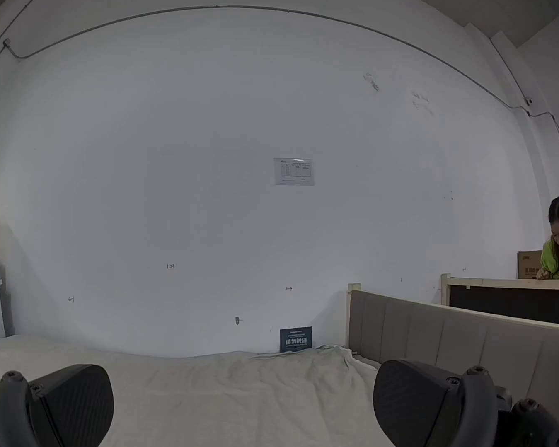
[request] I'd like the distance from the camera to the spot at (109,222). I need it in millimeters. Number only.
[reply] 1057
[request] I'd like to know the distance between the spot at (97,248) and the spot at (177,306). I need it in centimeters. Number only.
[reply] 56.4
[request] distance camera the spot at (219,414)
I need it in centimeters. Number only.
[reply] 52.1
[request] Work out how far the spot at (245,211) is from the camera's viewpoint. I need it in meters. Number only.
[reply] 1.223
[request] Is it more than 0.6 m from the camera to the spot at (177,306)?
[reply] Yes.
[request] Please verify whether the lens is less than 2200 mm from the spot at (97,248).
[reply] Yes.
